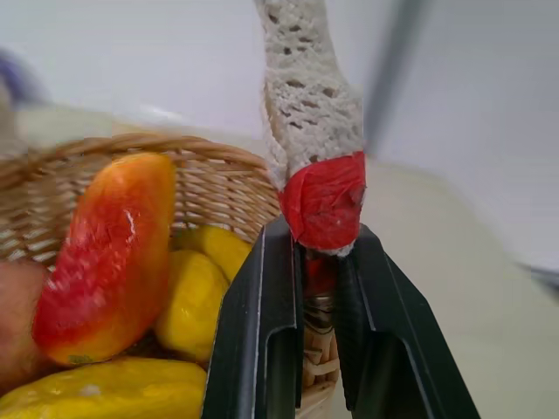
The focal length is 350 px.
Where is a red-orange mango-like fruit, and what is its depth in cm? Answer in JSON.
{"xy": [104, 254], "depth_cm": 14.9}
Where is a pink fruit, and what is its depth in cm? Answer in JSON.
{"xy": [13, 325], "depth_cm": 15.5}
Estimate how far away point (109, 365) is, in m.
0.145
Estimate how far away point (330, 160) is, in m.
0.063
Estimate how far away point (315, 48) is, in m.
0.068
